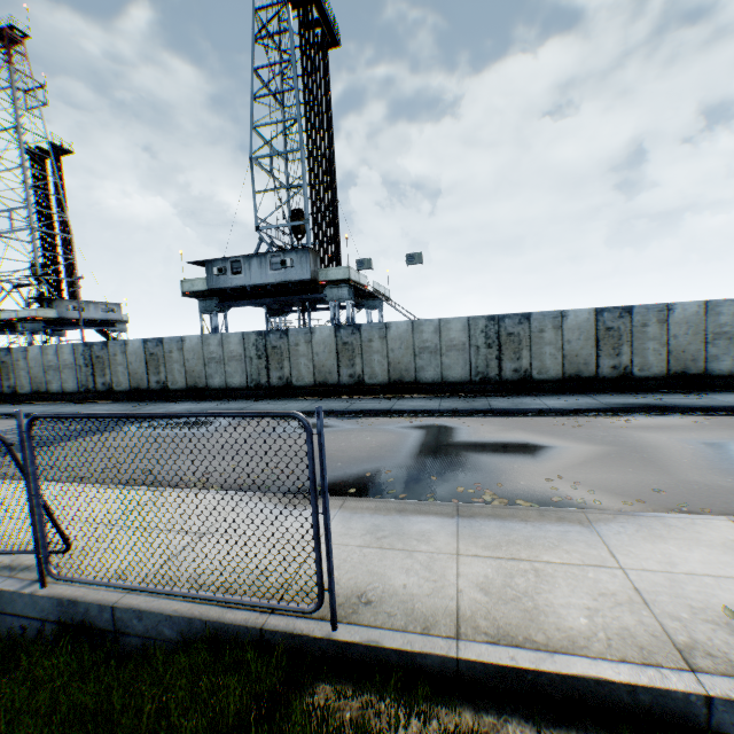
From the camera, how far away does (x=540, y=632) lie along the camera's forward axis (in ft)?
11.2

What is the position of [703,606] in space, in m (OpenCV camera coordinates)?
(3.32, 2.36, 3.62)

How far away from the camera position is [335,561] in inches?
185

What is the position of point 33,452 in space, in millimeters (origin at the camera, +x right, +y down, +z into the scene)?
(-3943, 1011, 4344)

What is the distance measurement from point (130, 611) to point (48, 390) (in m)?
24.4

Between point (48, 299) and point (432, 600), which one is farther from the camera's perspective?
point (48, 299)

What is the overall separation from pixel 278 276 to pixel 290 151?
9.63 m

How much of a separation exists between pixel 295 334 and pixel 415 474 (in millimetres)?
11582

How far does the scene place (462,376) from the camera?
1619cm

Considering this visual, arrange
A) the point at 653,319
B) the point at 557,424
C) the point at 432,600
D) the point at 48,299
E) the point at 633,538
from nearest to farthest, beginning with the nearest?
the point at 432,600 < the point at 633,538 < the point at 557,424 < the point at 653,319 < the point at 48,299

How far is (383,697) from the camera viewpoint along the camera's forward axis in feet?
10.0

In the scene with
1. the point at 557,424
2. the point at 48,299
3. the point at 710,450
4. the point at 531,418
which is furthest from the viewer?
the point at 48,299

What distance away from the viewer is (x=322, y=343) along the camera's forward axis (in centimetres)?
1759

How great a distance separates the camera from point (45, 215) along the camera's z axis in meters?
41.3

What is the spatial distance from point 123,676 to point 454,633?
3.04m

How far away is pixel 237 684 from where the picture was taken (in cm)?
312

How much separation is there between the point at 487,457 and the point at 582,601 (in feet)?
16.6

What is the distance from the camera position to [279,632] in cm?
364

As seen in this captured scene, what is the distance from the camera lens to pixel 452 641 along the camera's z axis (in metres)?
3.38

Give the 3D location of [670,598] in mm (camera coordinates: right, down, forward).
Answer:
(3104, 2365, 3756)

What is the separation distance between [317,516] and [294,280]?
763 inches

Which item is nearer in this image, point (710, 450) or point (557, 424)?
point (710, 450)

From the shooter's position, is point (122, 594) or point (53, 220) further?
point (53, 220)
